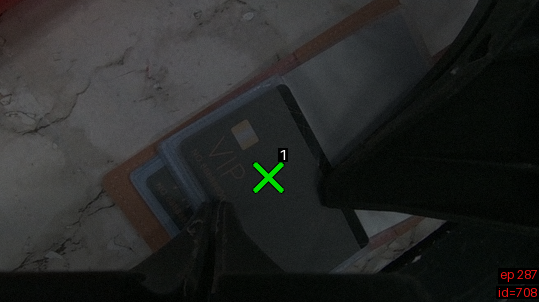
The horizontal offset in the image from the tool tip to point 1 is 0.9 inches right.
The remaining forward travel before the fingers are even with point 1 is 0.8 inches.
